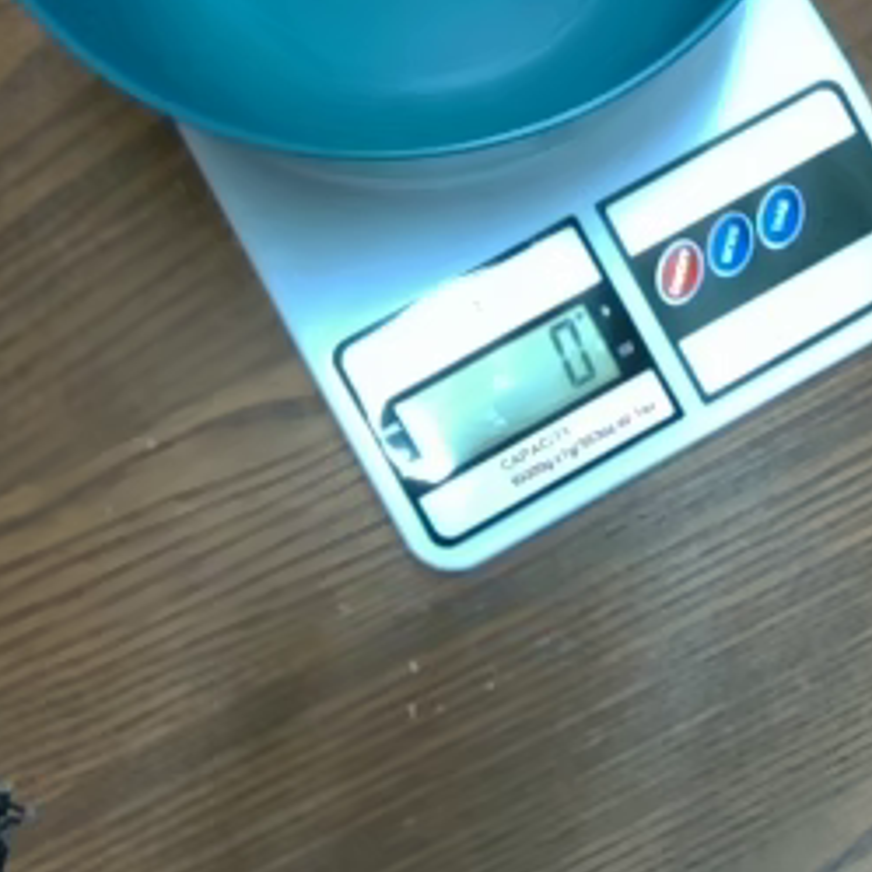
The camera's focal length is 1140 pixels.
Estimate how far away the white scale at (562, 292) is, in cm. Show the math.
Physical span ≈ 15.1 cm
Edge pixels: (305, 361), (848, 70)
Span in the image = √((848 - 305)² + (361 - 70)²) = 616 px
Depth = focal length × physical span / span in the image = 1140 × 15.1 / 616 = 27.9 cm
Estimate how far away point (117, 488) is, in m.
0.289
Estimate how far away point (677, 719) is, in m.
0.284
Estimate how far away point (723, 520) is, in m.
0.290
